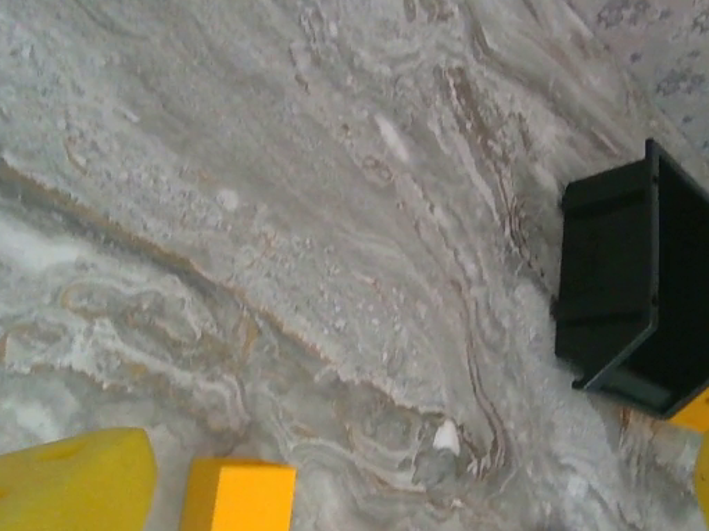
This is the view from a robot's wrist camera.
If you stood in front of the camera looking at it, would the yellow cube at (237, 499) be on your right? yes
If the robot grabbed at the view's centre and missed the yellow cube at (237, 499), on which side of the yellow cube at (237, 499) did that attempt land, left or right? right
